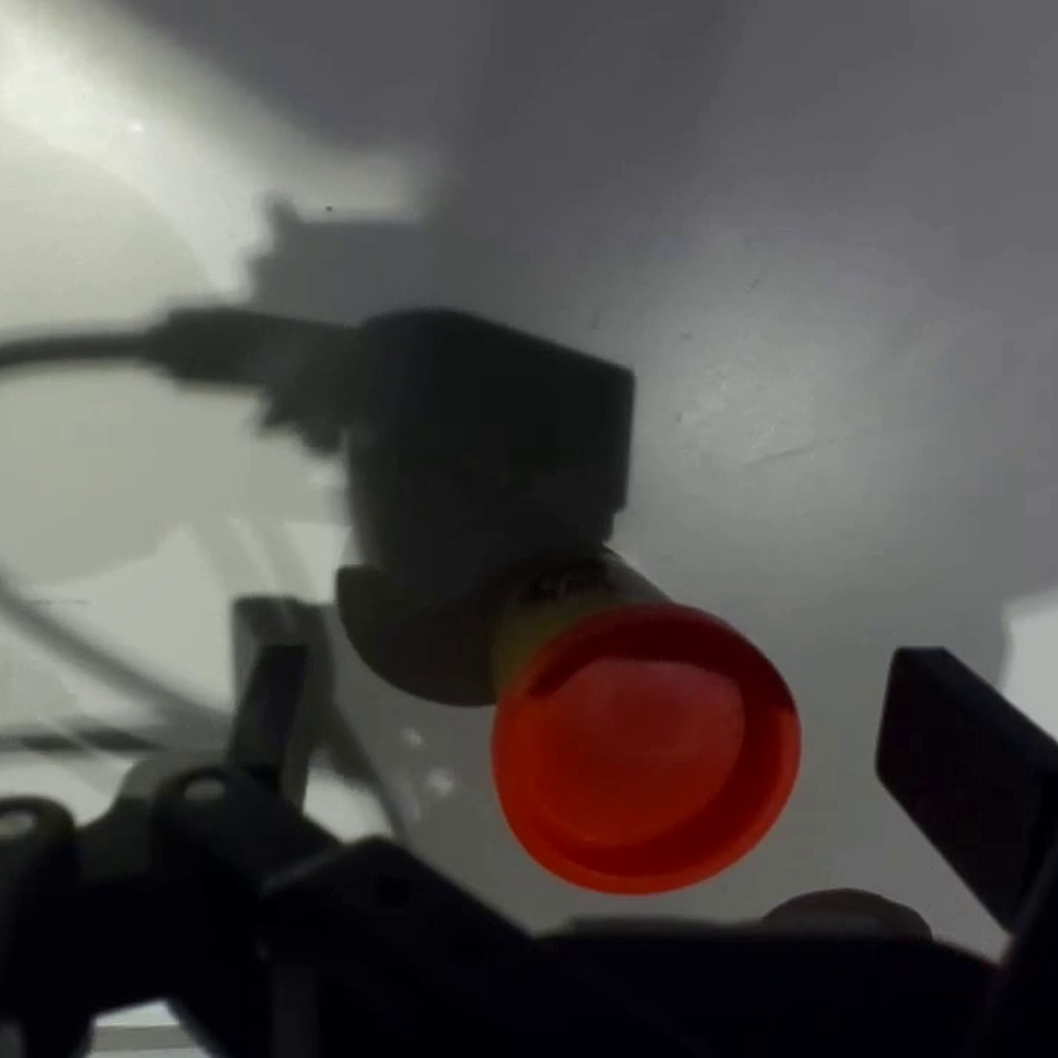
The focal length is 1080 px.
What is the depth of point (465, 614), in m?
0.23
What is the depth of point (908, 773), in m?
0.15
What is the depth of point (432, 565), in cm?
22.1
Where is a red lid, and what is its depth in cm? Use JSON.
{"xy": [648, 750], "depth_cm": 18.0}
